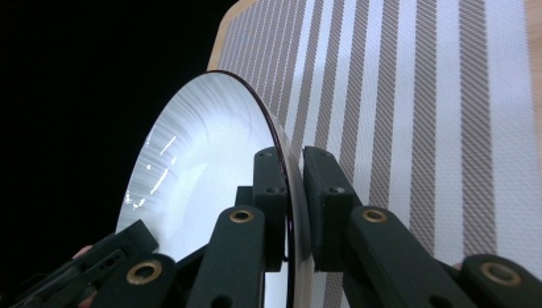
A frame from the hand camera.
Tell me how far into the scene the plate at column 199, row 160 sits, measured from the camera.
19.3 cm
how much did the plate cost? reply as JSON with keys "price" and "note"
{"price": null, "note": "can't tell the price from a photo"}
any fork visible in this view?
No, no fork in view.
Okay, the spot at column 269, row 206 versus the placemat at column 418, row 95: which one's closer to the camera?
the spot at column 269, row 206
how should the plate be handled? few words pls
Grip the rim firmly but gently; don't drop it.
